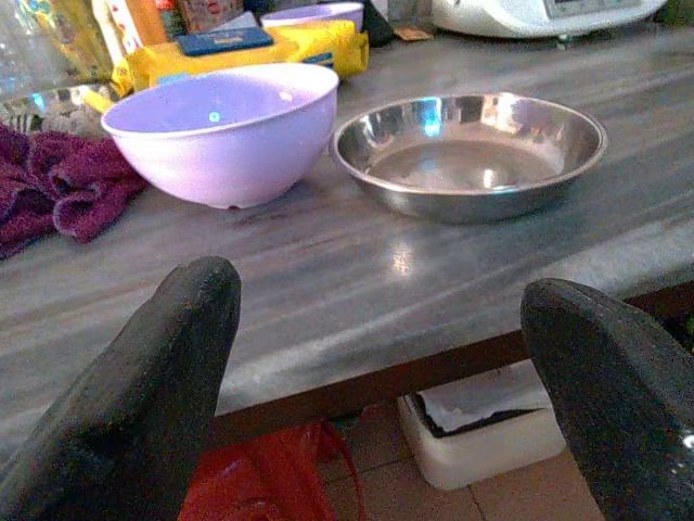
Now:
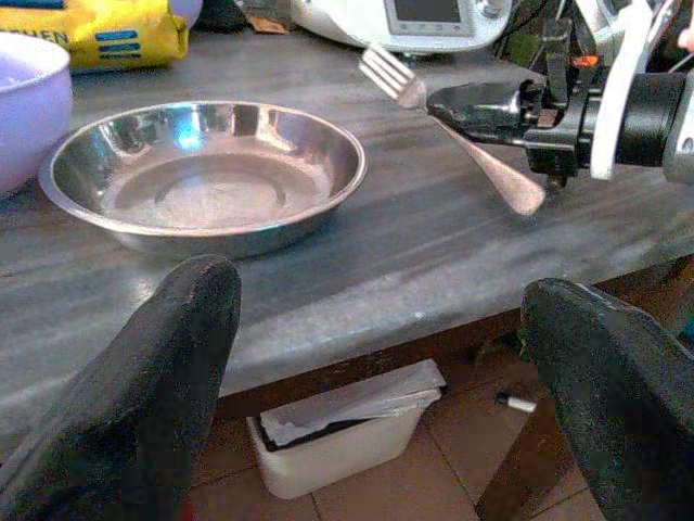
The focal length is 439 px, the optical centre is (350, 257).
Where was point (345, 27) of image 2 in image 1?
[502, 20]
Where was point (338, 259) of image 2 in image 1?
[593, 215]
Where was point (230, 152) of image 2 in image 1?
[456, 138]
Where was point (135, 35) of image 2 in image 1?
[330, 56]
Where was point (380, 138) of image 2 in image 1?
hidden
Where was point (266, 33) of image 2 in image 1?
[413, 40]
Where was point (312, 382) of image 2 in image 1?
hidden
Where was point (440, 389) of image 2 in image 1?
hidden
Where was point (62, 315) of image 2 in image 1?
[382, 267]
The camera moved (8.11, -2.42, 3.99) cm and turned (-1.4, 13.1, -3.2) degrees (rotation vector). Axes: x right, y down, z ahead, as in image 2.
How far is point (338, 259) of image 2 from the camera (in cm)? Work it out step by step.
Match in image 1: (593, 215)
Lens distortion: small
Corrected for the turn = (593, 215) rotated by (1.4, -13.1, 3.2) degrees = (477, 218)
Disparity in x = 477 - 338 = 139 px
Pixels from centre = 477 - 350 = 127 px
Depth = (focal length × move right - pixels from centre × move ahead) / disparity = (439 × 8.11 - 127 × 3.99) / 139 = (3560.29 - 506.73) / 139 = 3053.56 / 139 = 22.0 cm
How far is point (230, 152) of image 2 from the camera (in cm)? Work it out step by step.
Match in image 1: (456, 138)
Lens distortion: small
Corrected for the turn = (456, 138) rotated by (1.4, -13.1, 3.2) degrees = (361, 133)
Disparity in x = 361 - 230 = 131 px
Pixels from centre = 361 - 350 = 11 px
Depth = (focal length × move right - pixels from centre × move ahead) / disparity = (439 × 8.11 - 11 × 3.99) / 131 = (3560.29 - 43.89) / 131 = 3516.4 / 131 = 26.8 cm
